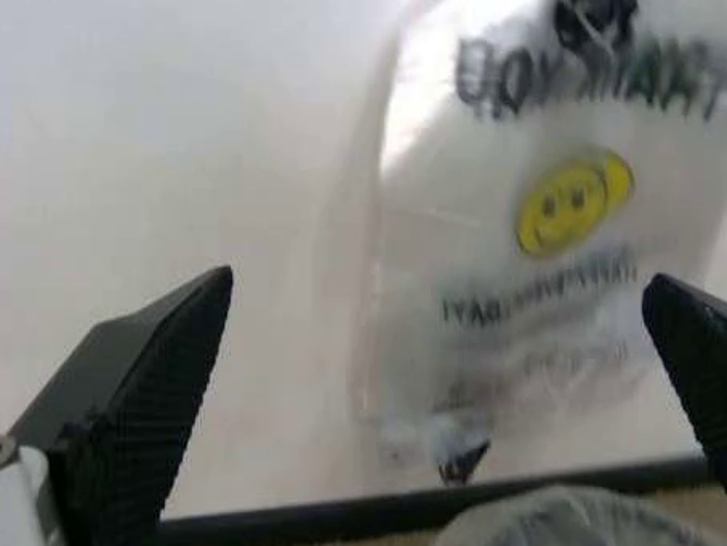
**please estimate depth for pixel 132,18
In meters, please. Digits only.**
0.342

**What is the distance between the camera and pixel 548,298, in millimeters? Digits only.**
447

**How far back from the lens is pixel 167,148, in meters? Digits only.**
0.381

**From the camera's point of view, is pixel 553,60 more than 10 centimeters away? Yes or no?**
Yes

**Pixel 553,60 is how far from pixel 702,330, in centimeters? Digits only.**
28.5

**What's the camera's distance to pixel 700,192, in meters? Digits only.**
0.446

